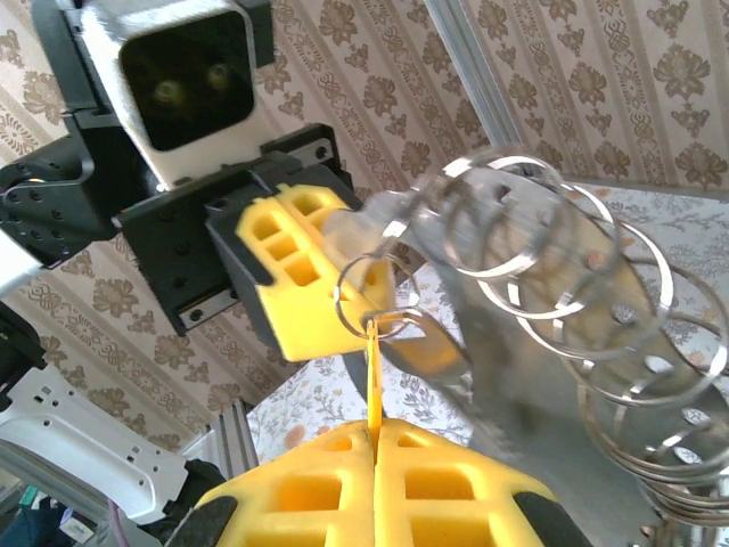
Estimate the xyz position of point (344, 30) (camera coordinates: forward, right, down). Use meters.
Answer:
(0.742, -0.039, -0.407)

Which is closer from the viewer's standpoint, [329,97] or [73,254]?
[73,254]

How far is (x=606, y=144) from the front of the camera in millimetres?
718

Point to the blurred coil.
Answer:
(547, 268)

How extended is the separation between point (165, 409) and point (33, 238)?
63.3cm

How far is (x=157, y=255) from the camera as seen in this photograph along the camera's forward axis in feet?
0.548

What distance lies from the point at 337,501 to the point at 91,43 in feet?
0.459

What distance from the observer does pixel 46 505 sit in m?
0.767

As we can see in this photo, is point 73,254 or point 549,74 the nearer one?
point 73,254

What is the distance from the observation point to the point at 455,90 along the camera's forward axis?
845 millimetres

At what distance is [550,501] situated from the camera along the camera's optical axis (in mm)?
61

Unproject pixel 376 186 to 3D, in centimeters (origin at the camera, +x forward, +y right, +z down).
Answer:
(84.0, 1.6, -16.3)

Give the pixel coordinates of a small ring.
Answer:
(367,293)

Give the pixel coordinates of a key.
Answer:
(431,352)

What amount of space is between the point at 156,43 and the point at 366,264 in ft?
0.290

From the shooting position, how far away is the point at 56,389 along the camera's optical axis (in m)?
0.424

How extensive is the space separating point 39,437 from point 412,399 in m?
0.413

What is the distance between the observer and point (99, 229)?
0.244 m

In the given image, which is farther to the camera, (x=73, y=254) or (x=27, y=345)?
(x=27, y=345)

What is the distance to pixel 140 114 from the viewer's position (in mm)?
137
